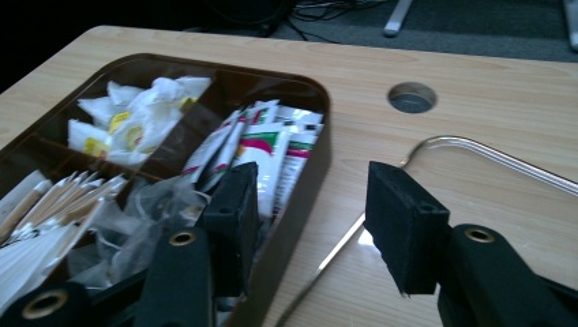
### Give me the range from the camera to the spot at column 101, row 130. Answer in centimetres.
27.8cm

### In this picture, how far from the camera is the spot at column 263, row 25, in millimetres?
1611mm

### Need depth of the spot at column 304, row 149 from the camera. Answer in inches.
9.0in

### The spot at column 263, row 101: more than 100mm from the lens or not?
yes

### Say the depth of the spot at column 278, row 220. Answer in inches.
6.9in

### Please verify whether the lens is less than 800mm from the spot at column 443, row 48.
no

